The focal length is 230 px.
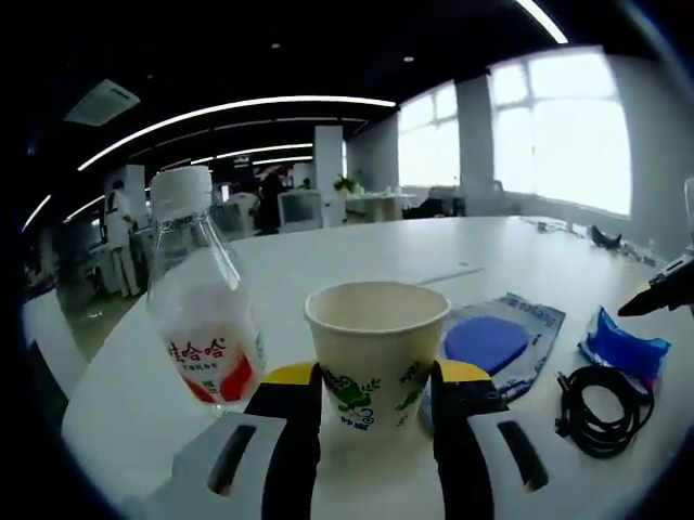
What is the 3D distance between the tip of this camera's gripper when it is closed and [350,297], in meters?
0.035

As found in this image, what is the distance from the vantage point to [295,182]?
5625mm

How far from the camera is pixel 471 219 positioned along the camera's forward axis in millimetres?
1073

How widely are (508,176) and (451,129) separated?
1275mm

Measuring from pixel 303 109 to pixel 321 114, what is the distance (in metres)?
0.441

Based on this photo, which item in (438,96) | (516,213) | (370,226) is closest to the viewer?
(370,226)

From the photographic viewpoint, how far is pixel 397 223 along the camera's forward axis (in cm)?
93.4

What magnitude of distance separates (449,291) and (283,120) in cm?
535.8

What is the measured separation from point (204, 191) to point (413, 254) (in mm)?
487

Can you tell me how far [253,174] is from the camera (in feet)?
9.006

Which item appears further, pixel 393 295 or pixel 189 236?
pixel 393 295

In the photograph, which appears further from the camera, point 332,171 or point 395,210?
point 332,171

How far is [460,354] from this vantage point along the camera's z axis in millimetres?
192

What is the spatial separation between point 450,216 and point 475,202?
4.198 feet

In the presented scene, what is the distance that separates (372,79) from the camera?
3120mm

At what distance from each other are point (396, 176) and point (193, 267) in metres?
4.923

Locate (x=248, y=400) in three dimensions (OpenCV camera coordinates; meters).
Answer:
(-0.062, 0.070, 0.092)

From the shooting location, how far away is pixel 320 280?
0.404 meters

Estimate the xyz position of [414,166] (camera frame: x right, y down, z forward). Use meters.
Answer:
(0.853, -1.851, 3.964)

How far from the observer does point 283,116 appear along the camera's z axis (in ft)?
13.068

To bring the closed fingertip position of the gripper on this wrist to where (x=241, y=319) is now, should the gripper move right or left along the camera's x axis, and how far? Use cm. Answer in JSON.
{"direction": "left", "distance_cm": 5.6}

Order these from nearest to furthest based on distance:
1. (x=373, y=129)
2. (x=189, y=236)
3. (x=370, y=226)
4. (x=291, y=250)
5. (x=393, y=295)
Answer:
(x=189, y=236) → (x=393, y=295) → (x=291, y=250) → (x=370, y=226) → (x=373, y=129)

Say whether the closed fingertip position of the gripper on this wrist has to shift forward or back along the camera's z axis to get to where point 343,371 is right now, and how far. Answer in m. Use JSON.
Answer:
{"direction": "back", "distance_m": 0.034}

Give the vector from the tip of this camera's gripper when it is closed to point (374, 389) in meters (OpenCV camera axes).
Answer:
(0.005, 0.004, -0.034)

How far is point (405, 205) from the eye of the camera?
3.232 metres

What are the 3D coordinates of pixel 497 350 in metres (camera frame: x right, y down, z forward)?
(0.126, 0.084, 0.191)

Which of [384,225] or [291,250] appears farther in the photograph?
[384,225]
